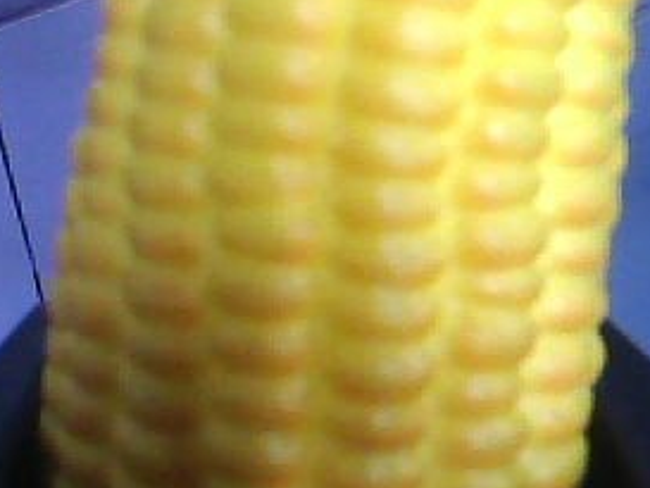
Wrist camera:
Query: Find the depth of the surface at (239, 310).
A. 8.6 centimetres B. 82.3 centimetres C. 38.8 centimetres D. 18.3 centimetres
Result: A
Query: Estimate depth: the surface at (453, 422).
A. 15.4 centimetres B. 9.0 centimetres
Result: B
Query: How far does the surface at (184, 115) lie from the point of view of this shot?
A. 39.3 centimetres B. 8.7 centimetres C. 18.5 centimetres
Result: B
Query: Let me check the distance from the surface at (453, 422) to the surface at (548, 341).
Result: 1.1 centimetres
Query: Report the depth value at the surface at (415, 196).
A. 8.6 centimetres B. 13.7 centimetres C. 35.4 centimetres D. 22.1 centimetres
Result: A
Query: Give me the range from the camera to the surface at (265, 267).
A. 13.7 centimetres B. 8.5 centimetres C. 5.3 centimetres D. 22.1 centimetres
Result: B
